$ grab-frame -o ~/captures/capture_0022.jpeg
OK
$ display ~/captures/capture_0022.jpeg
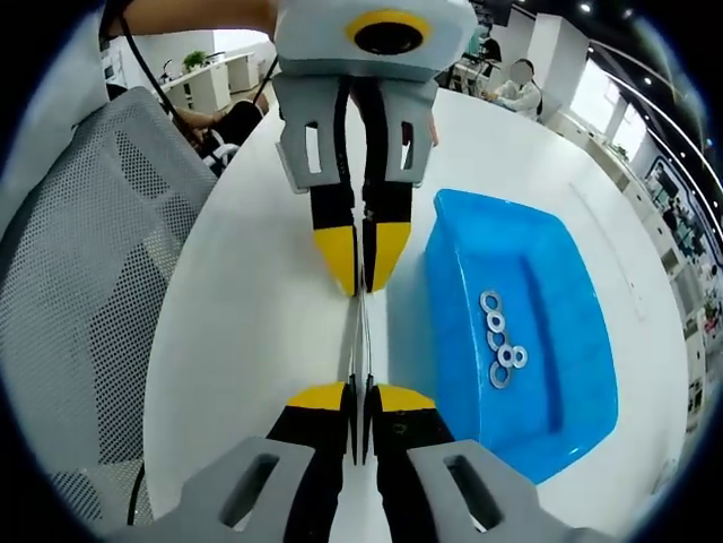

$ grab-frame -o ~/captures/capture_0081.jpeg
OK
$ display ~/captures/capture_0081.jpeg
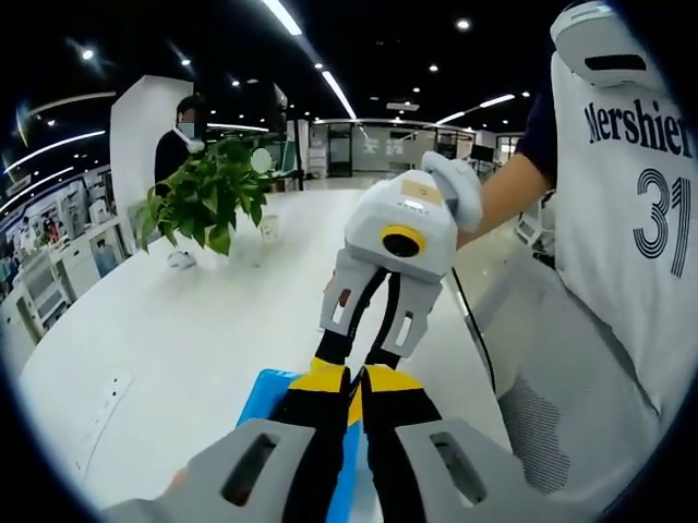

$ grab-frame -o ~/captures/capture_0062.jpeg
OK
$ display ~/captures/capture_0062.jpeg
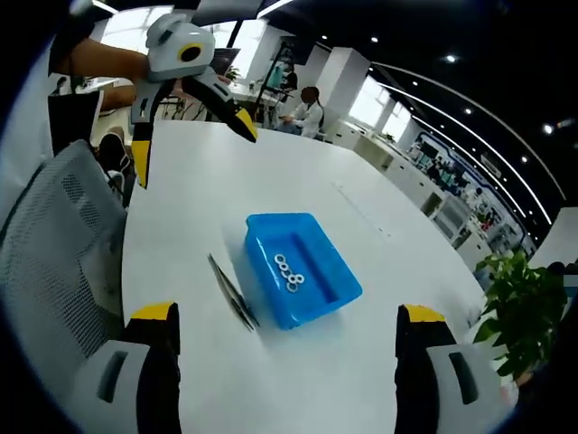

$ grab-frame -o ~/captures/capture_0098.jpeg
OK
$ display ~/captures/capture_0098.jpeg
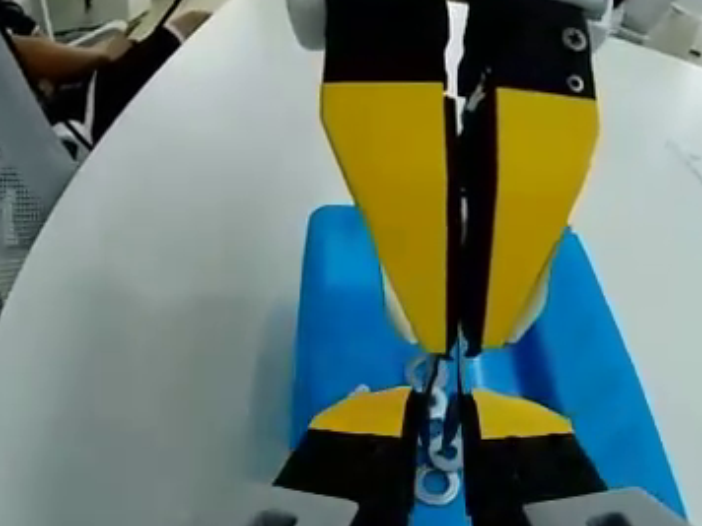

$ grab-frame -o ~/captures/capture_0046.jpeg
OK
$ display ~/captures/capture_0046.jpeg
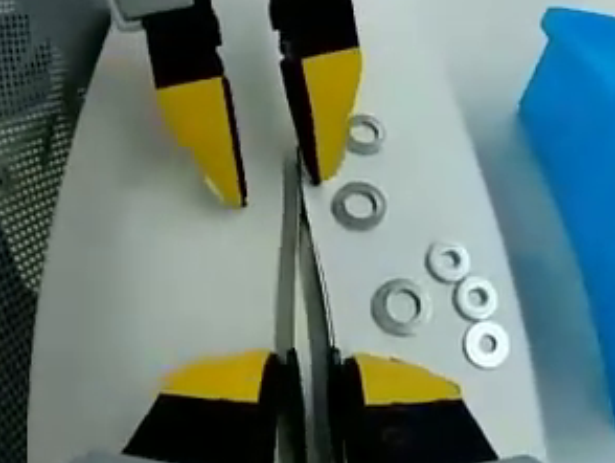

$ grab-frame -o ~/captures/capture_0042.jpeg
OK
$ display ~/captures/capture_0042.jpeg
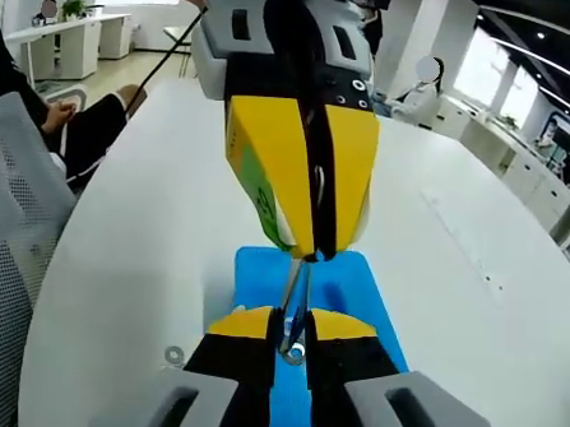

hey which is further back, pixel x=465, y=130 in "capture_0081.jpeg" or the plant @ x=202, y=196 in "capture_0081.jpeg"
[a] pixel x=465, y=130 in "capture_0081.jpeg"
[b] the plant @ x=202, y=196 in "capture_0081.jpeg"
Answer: [a] pixel x=465, y=130 in "capture_0081.jpeg"
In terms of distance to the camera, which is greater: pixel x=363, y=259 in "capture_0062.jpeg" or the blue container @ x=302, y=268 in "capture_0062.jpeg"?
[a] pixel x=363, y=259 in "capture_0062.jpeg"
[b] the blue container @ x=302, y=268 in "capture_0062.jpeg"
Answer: [a] pixel x=363, y=259 in "capture_0062.jpeg"
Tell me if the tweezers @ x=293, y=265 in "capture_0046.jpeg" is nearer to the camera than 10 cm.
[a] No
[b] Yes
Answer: [a] No
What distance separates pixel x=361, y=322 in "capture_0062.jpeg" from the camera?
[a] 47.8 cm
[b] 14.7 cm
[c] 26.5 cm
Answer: [c] 26.5 cm
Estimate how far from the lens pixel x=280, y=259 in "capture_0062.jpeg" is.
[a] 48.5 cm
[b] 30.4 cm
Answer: [b] 30.4 cm
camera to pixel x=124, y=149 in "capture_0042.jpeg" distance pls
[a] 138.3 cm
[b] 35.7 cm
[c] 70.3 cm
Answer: [b] 35.7 cm
